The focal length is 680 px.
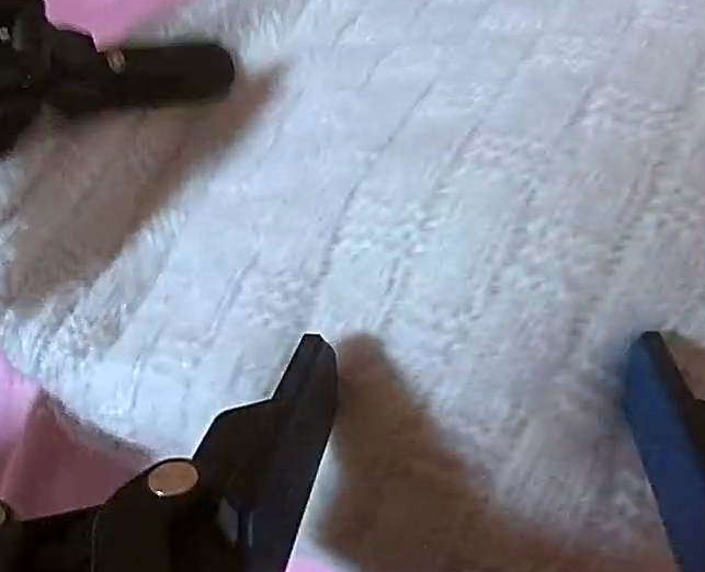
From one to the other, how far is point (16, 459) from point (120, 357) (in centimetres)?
11.3

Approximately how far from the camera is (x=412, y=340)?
0.447ft

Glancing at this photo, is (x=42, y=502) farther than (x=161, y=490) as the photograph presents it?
Yes

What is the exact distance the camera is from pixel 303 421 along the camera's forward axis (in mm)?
108

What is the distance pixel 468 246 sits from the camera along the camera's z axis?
143 millimetres

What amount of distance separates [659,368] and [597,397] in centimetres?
1.9

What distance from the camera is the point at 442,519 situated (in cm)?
12.1

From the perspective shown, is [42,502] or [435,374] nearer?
[435,374]

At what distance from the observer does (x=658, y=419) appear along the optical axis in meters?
0.097

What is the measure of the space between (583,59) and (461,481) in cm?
11.2

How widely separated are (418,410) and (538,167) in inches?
2.43

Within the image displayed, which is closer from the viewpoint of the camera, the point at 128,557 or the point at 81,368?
the point at 128,557

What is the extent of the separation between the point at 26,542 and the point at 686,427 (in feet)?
0.299

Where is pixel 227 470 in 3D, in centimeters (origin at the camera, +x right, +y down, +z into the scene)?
(-1.7, 2.5, 8.7)

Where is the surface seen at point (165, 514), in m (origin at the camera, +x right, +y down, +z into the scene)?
(-0.024, 0.028, 0.078)

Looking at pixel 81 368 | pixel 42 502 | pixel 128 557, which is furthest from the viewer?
pixel 42 502

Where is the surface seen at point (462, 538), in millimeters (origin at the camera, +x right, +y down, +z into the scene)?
(18, 47, 118)

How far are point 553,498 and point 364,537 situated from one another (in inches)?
1.44

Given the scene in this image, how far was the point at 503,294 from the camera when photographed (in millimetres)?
134

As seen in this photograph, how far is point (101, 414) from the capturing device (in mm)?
162

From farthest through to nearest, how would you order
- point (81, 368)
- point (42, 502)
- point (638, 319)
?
point (42, 502) → point (81, 368) → point (638, 319)

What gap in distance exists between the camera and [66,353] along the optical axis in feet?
0.545

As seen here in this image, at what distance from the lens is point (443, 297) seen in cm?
13.8
